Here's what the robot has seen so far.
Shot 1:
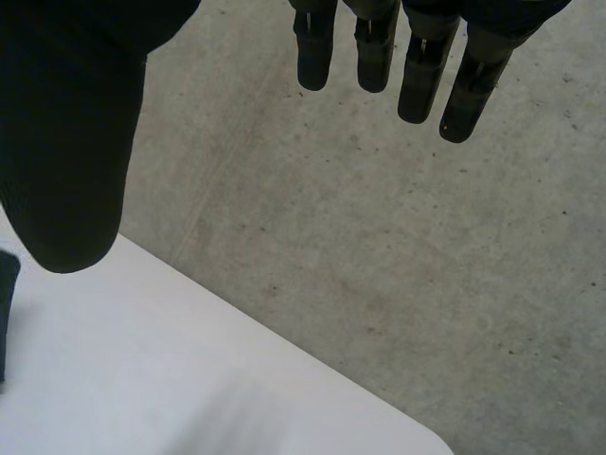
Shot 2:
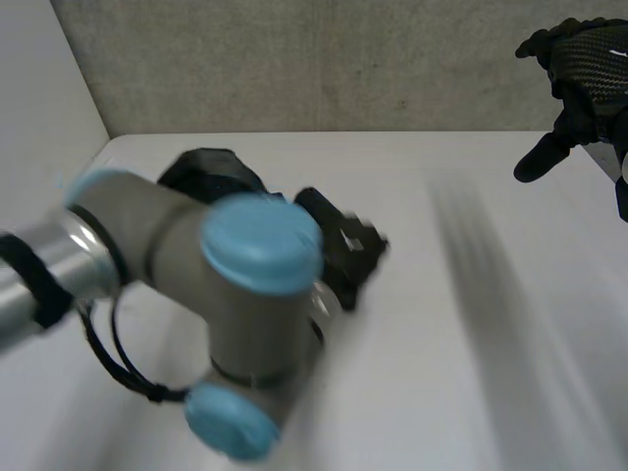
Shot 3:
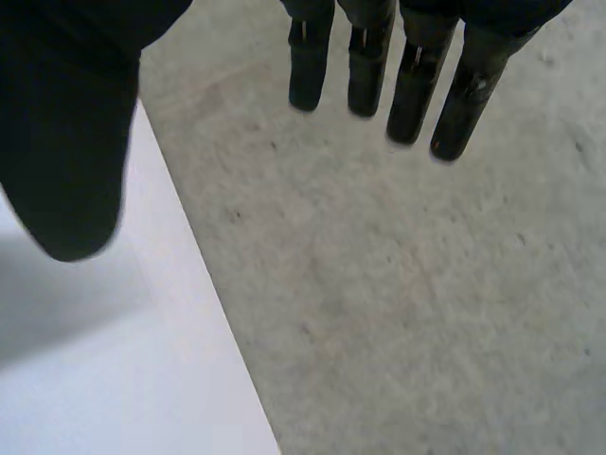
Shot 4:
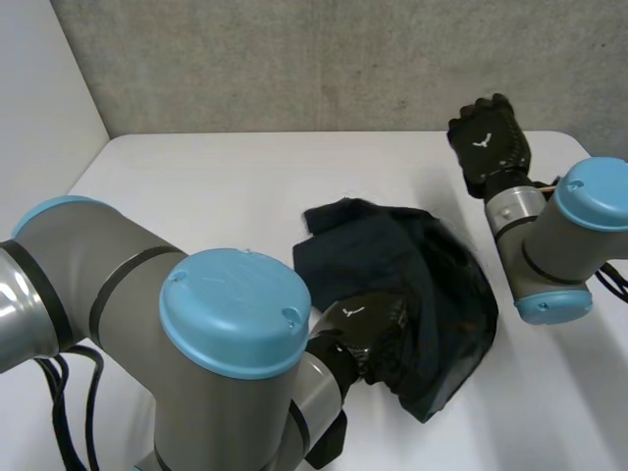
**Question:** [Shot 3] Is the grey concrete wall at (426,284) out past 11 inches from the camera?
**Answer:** yes

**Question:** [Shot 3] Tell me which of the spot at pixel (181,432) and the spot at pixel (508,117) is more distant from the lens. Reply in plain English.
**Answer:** Looks like the spot at pixel (508,117).

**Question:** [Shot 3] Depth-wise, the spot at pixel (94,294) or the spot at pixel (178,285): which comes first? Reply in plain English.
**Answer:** The spot at pixel (94,294) is nearer.

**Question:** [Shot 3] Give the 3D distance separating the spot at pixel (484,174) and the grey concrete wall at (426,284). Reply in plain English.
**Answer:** Around 7.0 inches, point to point.

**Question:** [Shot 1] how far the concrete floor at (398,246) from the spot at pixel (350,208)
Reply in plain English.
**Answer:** About 4.4 inches.

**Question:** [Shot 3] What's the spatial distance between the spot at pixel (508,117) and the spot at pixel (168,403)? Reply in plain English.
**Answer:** ~22.3 inches

